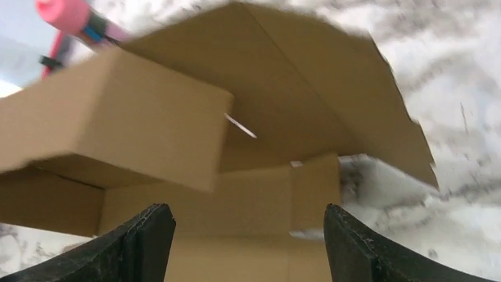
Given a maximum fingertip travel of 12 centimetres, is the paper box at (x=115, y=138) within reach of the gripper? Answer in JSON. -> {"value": true}
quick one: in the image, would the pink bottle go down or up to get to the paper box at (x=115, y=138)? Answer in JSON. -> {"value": "down"}
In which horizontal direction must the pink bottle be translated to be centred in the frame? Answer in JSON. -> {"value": "right"}
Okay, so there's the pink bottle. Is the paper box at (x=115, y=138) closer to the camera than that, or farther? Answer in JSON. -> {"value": "closer"}
